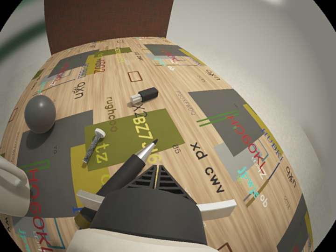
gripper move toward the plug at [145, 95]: left by 2.7 cm, up by 6.5 cm and forward by 8.5 cm
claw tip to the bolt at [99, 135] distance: 8.1 cm
